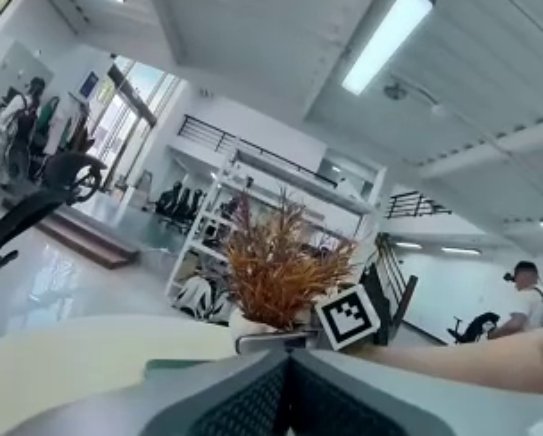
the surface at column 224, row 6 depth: 223 centimeters
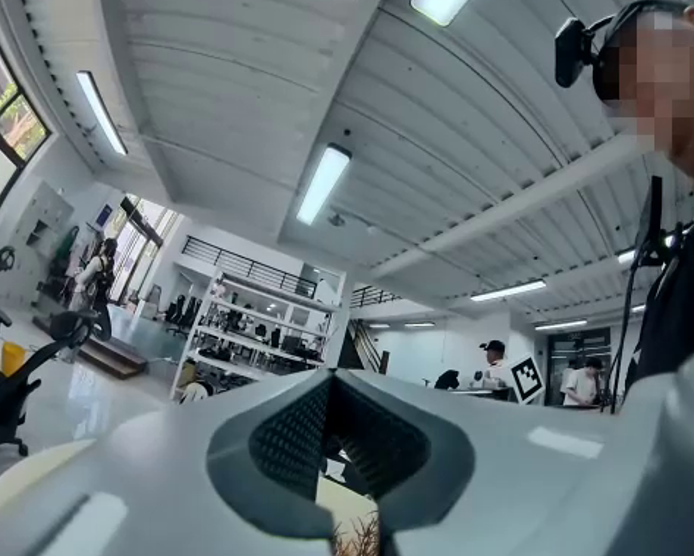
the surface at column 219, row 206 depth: 320 centimeters
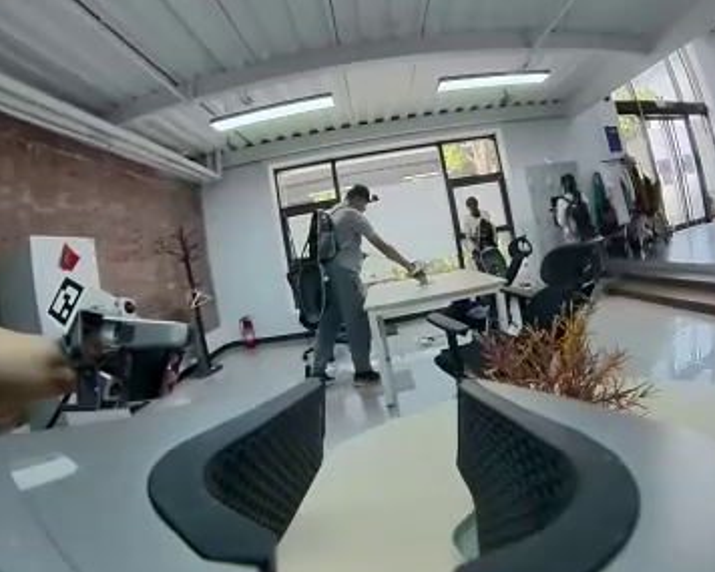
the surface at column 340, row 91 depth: 293 centimeters
